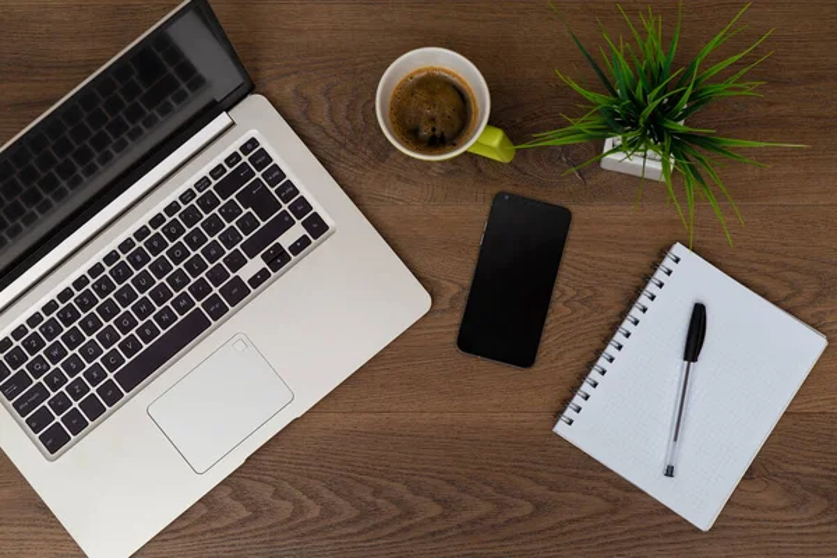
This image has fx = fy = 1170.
**width check, the spiral notebook vs 89 millimetres: is it wider**
yes

**50 millimetres of clearance, enough for the smartphone?**
no

**Okay, and how long is the laptop key located at (x=162, y=350)? Use a full sentence.**
Judging from the image, the laptop key located at (x=162, y=350) is about 95 millimetres long.

**Edge to edge, how wide is the yellow coffee mug? Use a full sentence.**
To fit around the yellow coffee mug, the fingers should spread 93 millimetres.

**The smartphone: how long? Use a full sentence.**
Measured along its longest side, the smartphone is about 144 millimetres.

